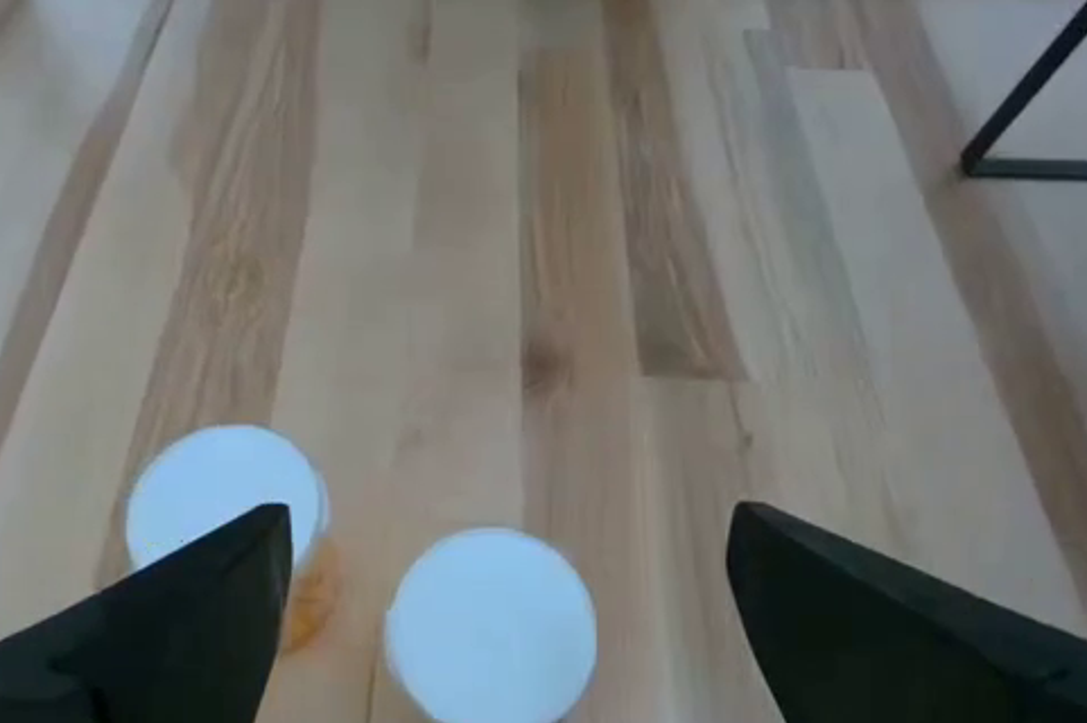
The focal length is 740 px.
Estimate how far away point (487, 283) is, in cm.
29.1
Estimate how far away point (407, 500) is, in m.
0.244
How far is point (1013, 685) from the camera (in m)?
0.059
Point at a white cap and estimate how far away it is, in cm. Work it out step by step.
Location: (489, 617)
Edge pixels: (418, 559), (568, 709)
Size in the image = sqrt((568 - 418)^2 + (709 - 559)^2) = 212 px
Real size ≈ 4.5 cm
Depth = focal length * real size / size in the image = 740 * 4.5 / 212 = 15.7 cm
